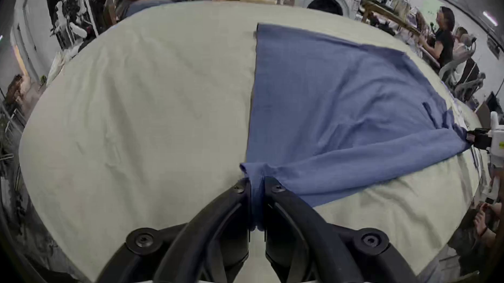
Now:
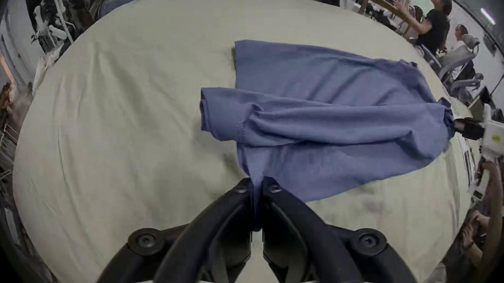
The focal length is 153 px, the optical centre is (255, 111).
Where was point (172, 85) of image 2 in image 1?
[211, 47]
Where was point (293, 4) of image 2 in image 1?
[300, 12]
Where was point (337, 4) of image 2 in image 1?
[341, 14]
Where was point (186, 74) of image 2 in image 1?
[221, 42]
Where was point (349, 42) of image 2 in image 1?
[344, 37]
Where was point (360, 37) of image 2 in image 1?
[356, 35]
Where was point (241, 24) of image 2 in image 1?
[258, 21]
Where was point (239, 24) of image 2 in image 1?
[257, 21]
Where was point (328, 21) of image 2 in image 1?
[329, 24]
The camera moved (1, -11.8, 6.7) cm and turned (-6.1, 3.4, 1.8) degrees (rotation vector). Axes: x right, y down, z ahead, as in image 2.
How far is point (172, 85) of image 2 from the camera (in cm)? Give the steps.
Match in image 1: (211, 47)
Lens distortion: too large to triangulate
Depth by eye ≈ 19.7 cm
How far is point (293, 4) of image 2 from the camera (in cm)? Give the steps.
Match in image 1: (300, 12)
Lens distortion: too large to triangulate
Depth by eye ≈ 51.8 cm
